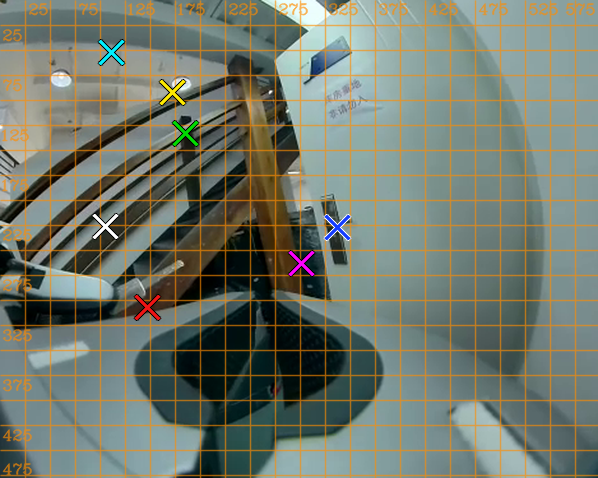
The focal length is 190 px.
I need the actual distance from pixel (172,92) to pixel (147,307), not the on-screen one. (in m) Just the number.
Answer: 2.90
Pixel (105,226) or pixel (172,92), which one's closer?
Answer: pixel (105,226)
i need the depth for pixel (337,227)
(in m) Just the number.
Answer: 0.93
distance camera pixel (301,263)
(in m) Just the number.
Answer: 1.79
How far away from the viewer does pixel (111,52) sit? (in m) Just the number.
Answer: 1.05
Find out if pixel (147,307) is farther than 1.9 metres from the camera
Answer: No.
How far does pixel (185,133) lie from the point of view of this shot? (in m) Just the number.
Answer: 0.80
